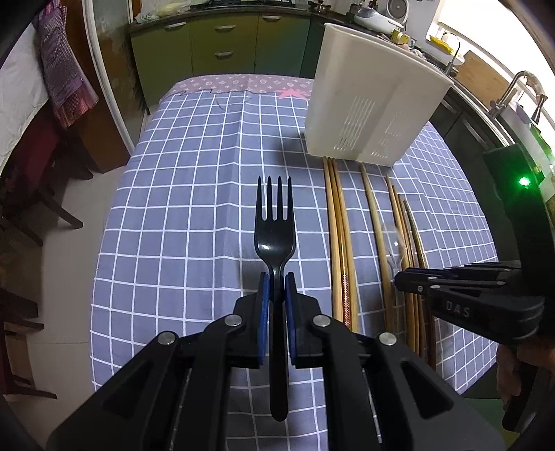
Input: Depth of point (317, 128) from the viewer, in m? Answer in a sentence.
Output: From the lens, point (317, 128) is about 0.21 m away.
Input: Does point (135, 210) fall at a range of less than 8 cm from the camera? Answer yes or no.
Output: No
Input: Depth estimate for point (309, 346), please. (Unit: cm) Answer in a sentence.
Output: Along the camera's viewing axis, point (309, 346) is 7 cm out.
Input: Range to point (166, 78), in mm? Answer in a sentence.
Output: The z-distance from the camera to point (166, 78) is 1119 mm.
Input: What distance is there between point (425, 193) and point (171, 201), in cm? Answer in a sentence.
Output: Point (171, 201) lies at a distance from point (425, 193) of about 33 cm.
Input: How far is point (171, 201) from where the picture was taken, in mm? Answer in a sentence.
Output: In camera coordinates, point (171, 201) has a depth of 203 mm.
